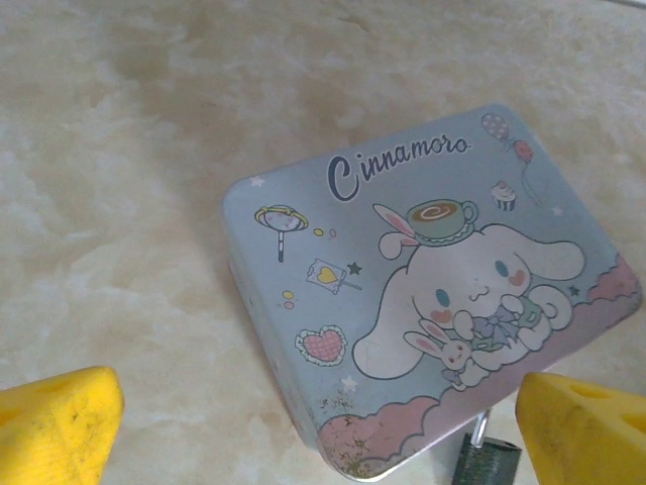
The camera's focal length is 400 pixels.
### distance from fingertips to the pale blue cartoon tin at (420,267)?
~3.8 inches.

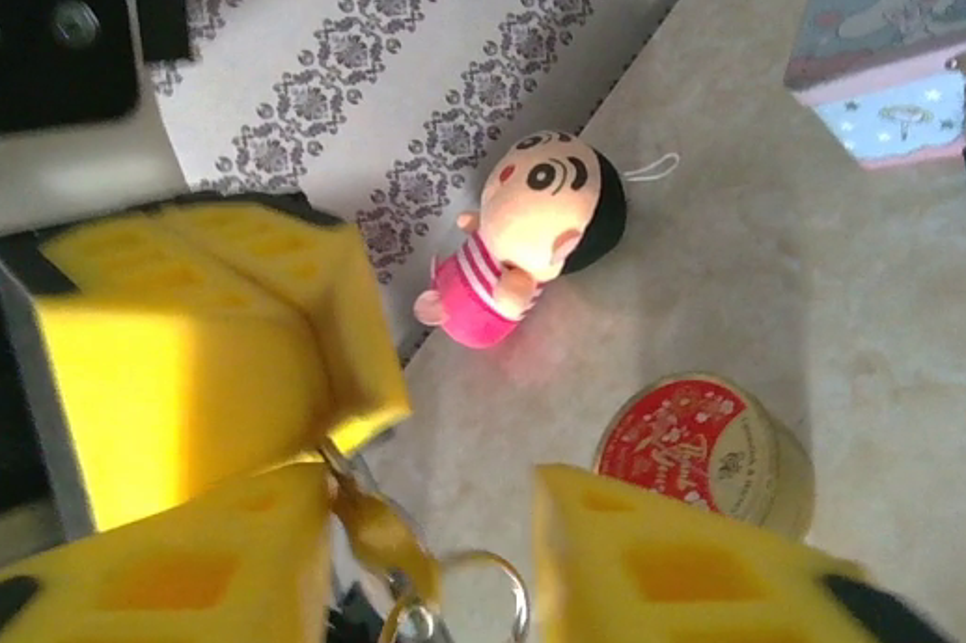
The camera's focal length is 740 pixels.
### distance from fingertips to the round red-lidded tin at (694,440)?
~11.4 inches.

